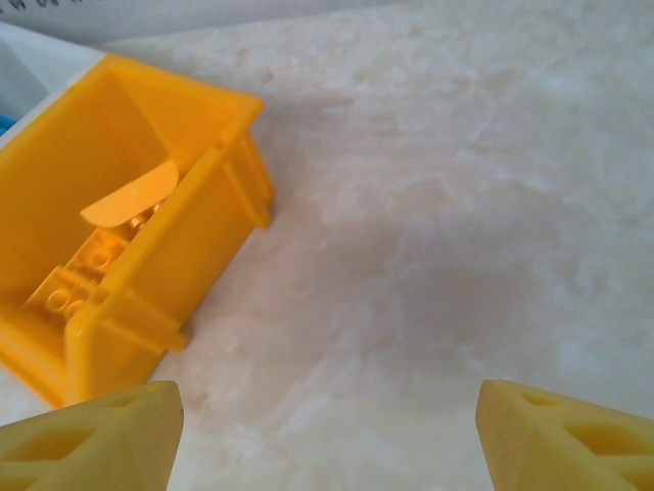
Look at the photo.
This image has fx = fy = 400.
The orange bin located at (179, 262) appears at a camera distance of 20.0 cm.
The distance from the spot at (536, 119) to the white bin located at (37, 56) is 34.6 cm.
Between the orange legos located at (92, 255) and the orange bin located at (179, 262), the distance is 8.1 cm.
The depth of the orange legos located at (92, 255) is 24.2 cm.
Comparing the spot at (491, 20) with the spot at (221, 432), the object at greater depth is the spot at (491, 20).
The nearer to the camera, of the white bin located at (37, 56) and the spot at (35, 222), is the spot at (35, 222).
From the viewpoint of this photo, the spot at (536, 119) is 27.6 cm away.
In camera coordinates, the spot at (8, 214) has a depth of 21.1 cm.
